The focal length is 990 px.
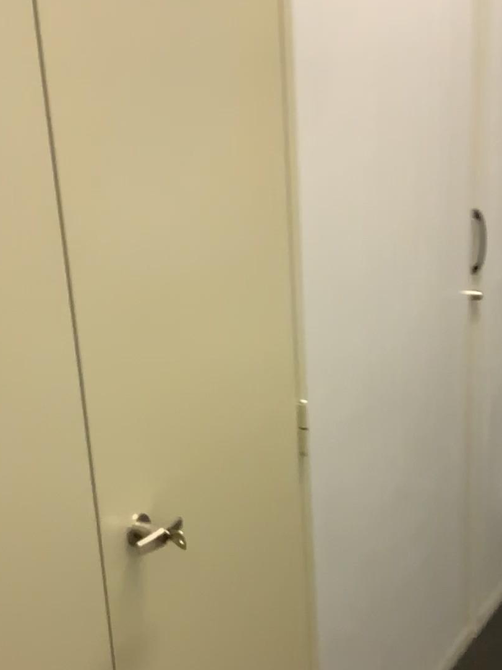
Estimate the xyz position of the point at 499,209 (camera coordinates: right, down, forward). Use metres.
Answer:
(0.62, -0.31, 2.49)

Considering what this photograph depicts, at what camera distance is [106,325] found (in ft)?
3.70

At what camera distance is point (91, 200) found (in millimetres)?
1090

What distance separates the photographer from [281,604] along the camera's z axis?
60.3 inches

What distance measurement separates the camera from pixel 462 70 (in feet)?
7.16

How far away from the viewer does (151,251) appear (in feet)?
3.89

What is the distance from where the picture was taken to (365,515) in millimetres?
1959

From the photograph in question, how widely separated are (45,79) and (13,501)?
432 millimetres

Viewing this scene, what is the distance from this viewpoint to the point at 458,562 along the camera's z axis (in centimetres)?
252

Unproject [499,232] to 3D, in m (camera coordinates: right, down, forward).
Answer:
(0.63, -0.26, 2.51)

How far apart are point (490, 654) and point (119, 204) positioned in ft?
6.16

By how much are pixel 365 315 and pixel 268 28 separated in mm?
671

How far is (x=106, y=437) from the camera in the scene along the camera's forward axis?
115 centimetres

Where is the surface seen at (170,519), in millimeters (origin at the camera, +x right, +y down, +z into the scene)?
(-101, 233, 1231)

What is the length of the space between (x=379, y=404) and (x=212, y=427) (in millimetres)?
709

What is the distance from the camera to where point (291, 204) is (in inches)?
57.0
